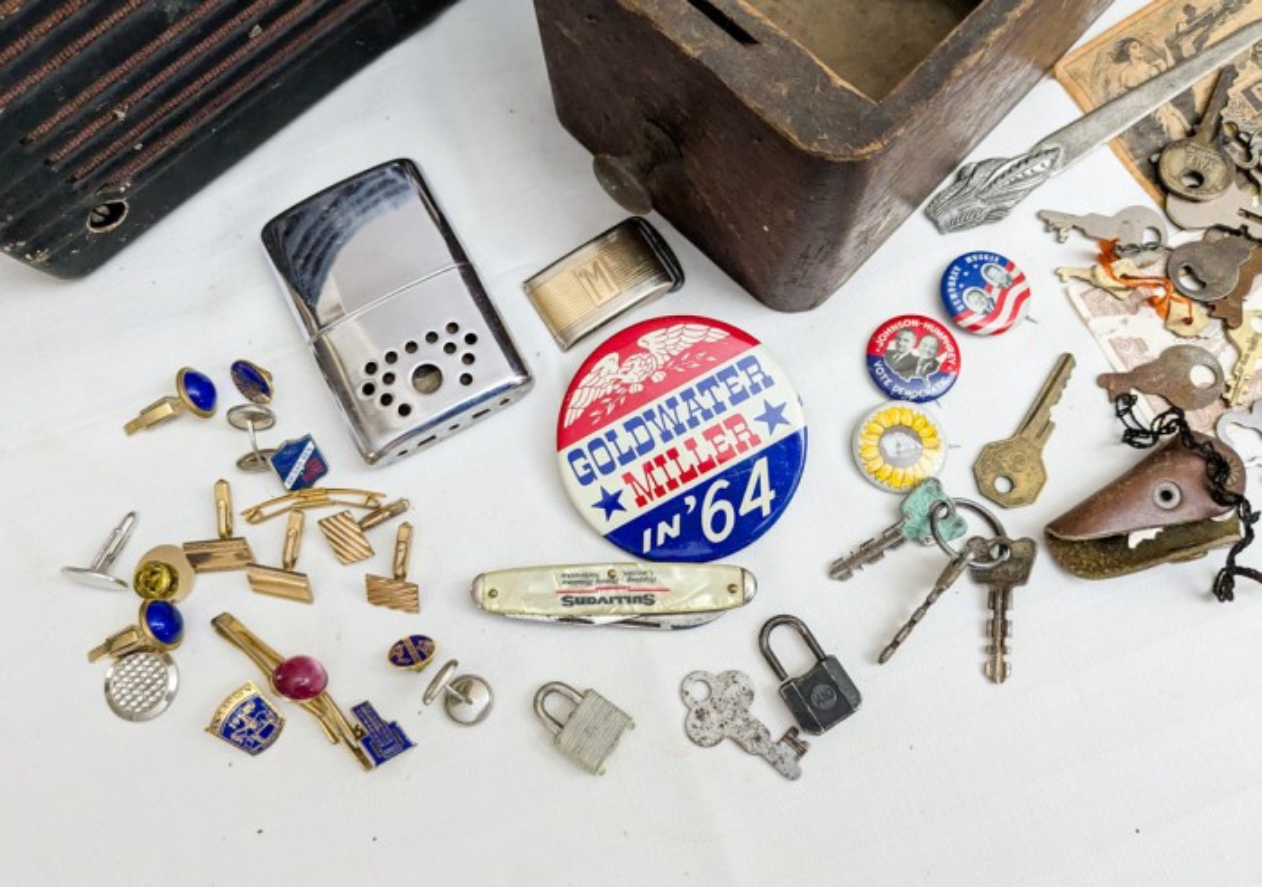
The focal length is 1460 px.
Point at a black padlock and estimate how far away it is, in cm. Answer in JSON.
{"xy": [813, 685], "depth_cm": 46.6}
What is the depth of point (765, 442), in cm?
47.9
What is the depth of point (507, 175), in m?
0.519
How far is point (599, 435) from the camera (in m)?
0.481
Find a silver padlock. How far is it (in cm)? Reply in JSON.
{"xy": [585, 725], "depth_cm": 46.6}
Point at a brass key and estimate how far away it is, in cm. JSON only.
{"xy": [1023, 449], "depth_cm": 48.6}
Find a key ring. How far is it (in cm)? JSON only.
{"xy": [978, 511], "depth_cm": 48.0}
